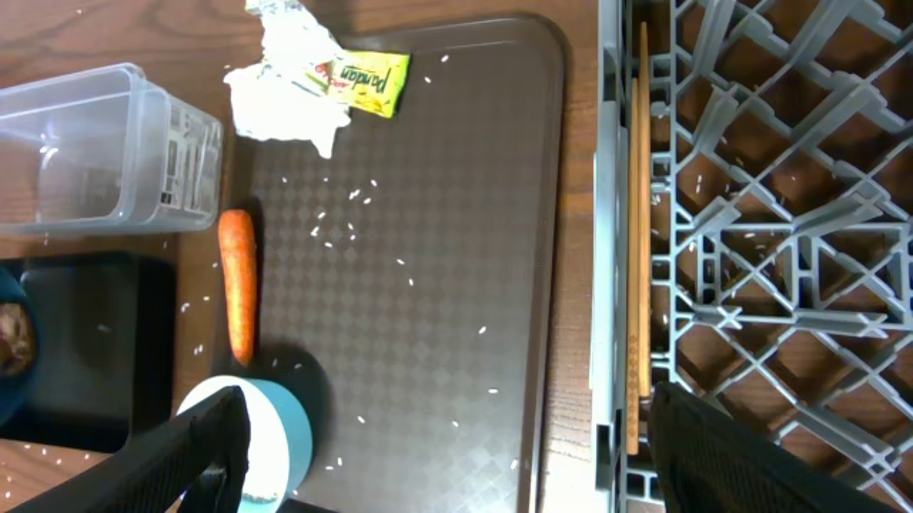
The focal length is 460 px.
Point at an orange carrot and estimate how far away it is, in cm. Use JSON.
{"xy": [236, 225], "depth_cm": 40.4}
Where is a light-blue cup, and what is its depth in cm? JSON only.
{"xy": [280, 451], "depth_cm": 34.2}
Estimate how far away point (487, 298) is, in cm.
34.4
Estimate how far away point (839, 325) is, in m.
0.254
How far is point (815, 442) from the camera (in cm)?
26.5
